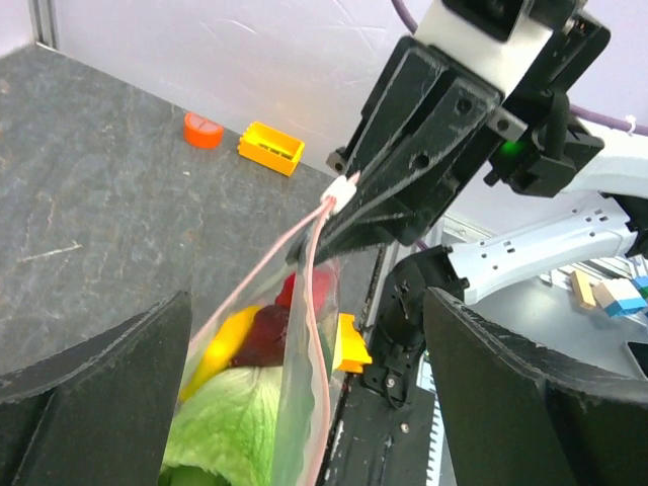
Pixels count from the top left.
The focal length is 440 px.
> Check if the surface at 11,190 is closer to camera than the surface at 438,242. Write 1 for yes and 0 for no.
1
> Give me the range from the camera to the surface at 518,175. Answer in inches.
13.0
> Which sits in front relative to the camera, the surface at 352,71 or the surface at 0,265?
surface at 0,265
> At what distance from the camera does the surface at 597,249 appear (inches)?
19.1
